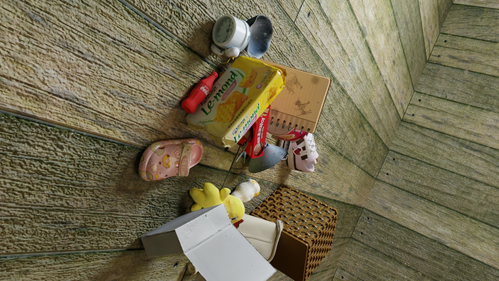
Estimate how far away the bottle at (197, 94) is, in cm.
85.9
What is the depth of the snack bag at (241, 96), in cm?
85.9
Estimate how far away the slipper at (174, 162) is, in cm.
85.0
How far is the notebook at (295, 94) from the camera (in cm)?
99.2
